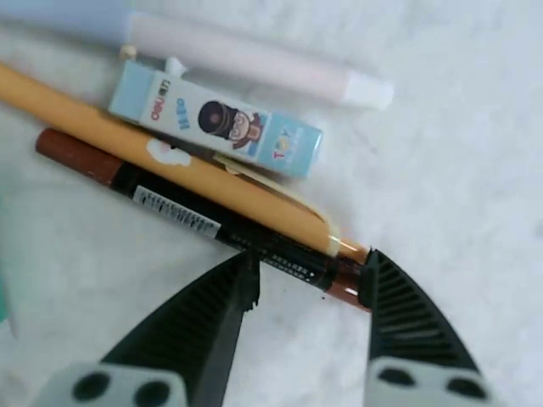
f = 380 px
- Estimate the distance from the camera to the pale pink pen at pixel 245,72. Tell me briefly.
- That's 4.9 inches.
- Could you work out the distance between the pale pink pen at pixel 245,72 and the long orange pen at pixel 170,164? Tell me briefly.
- The distance is about 1.5 inches.
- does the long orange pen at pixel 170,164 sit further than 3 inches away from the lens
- Yes.
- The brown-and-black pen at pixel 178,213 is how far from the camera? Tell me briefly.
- It's about 4.9 inches away.
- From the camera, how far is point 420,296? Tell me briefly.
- I'd estimate 4.1 inches.
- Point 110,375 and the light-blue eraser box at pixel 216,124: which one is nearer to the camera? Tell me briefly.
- Point 110,375 is closer.
